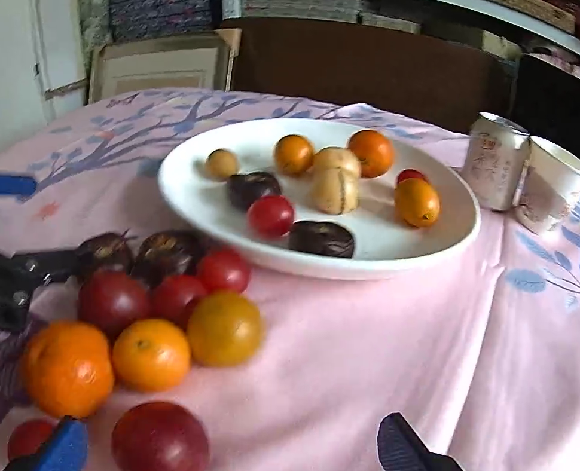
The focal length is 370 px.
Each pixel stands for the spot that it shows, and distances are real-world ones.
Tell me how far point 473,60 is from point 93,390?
1157 millimetres

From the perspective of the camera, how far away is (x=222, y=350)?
0.523 feet

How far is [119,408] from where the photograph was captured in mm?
146

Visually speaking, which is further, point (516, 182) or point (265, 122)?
point (265, 122)

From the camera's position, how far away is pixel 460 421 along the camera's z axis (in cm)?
15.2

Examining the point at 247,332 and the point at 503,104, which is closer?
the point at 247,332

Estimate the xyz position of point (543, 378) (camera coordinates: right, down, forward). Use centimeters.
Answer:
(15.6, 7.3, 17.1)

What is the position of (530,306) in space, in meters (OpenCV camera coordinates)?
(0.176, 0.039, 0.223)

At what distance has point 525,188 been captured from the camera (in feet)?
1.037

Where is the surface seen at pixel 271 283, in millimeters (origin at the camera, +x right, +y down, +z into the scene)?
(-11, 30, 225)

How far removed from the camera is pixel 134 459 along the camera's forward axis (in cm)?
10.2

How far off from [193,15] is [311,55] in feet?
1.709

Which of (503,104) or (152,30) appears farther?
(152,30)

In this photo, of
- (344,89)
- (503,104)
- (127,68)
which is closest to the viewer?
(503,104)

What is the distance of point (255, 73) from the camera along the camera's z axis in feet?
3.836

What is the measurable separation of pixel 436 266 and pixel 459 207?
6.2 centimetres

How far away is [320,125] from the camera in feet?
1.302

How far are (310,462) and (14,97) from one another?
5.045 feet

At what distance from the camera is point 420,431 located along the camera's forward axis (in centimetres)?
14.8

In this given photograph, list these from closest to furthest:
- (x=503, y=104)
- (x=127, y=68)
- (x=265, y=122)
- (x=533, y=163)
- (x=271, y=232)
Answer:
(x=271, y=232), (x=533, y=163), (x=265, y=122), (x=503, y=104), (x=127, y=68)

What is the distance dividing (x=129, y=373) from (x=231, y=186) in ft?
0.564

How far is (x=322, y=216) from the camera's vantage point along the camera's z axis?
284mm

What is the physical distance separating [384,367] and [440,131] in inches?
18.00
